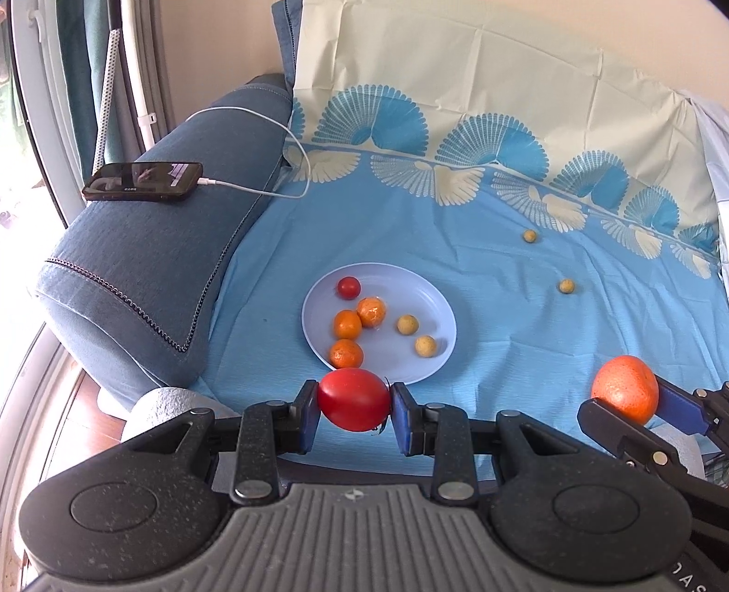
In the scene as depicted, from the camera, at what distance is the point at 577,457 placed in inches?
2.40

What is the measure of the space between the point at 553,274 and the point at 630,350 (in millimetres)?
203

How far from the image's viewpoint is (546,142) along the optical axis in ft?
2.252

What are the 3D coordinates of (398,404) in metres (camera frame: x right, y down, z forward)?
(0.013, 0.040, 0.122)

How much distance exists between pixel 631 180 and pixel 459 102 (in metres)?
0.516

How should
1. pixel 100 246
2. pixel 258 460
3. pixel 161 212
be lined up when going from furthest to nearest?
pixel 161 212 → pixel 100 246 → pixel 258 460

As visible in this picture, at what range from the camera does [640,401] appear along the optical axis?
0.353 feet

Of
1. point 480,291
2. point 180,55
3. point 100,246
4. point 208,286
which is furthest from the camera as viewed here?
point 180,55

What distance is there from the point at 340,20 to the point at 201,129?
397mm

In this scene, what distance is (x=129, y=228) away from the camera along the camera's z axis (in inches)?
12.12

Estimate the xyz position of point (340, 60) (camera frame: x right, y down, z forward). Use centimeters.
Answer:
(-4.9, -51.5, 62.2)

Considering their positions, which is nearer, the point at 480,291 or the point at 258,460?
the point at 258,460

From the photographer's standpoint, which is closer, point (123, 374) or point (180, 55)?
point (123, 374)

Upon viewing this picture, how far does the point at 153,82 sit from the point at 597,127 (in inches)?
48.33

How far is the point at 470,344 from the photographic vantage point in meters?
0.445

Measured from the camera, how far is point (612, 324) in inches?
19.63

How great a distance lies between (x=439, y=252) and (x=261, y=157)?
1.168 feet

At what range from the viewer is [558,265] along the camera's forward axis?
1.916 feet

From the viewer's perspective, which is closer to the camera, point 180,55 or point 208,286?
point 208,286

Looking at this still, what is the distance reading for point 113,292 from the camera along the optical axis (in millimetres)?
264

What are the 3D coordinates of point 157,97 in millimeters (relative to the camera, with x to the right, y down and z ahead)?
(-625, -614, 779)

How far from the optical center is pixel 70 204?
29.98 inches

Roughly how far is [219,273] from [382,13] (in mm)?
639
